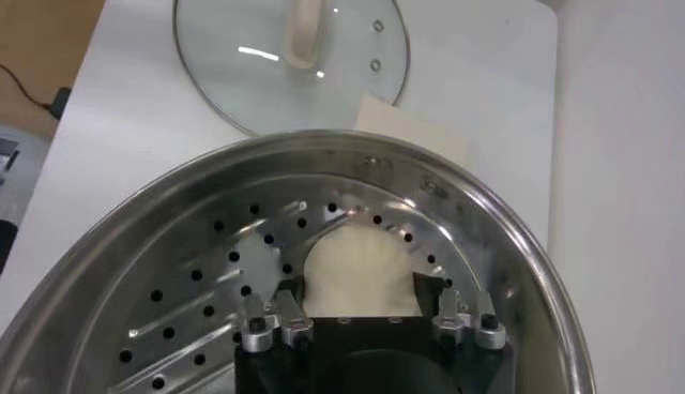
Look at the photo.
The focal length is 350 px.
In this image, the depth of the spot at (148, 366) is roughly 20 centimetres.
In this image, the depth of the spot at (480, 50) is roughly 51 centimetres.
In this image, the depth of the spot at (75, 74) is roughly 102 centimetres.
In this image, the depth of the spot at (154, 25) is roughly 39 centimetres.
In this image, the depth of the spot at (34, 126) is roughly 96 centimetres.
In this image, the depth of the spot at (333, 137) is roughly 25 centimetres.
